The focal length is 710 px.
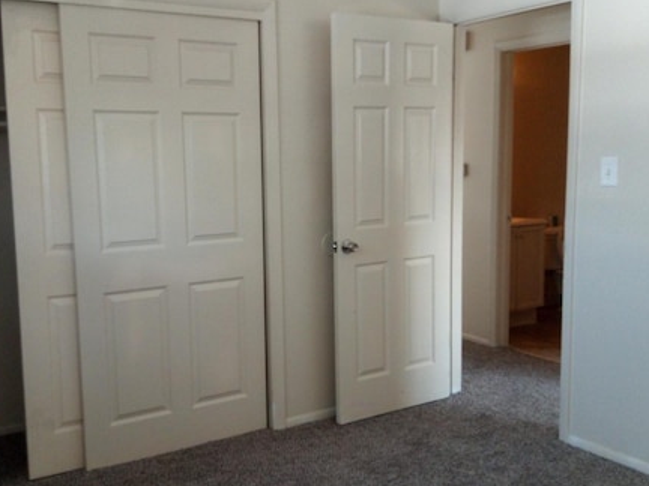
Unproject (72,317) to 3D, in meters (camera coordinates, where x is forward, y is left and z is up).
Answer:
(2.97, 1.07, -0.31)

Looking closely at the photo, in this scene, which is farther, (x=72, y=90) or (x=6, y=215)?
(x=6, y=215)

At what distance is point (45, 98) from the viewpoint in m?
2.83

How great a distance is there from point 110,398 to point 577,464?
202 cm

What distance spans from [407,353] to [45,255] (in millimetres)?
1869

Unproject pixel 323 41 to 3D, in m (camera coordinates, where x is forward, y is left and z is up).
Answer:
(3.41, 0.01, 0.96)

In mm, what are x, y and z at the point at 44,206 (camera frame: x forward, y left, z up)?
(2856, 1141, 150)

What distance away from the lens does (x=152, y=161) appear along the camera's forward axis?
3024mm

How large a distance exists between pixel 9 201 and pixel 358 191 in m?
1.66

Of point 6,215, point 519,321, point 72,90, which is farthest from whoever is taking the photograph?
point 519,321

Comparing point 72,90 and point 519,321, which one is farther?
point 519,321

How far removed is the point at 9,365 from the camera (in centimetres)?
342

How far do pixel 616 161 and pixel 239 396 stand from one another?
196 centimetres

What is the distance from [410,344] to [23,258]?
1.96 meters

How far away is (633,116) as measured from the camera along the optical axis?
2926 millimetres

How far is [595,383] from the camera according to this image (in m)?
3.16

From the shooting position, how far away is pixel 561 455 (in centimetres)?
317

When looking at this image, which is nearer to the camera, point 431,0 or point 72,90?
point 72,90

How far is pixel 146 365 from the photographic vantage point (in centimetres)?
311

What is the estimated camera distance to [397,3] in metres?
3.63

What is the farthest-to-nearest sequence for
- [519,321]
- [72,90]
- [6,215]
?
[519,321]
[6,215]
[72,90]

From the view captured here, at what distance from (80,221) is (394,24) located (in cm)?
175

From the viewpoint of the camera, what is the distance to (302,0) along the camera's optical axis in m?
3.34
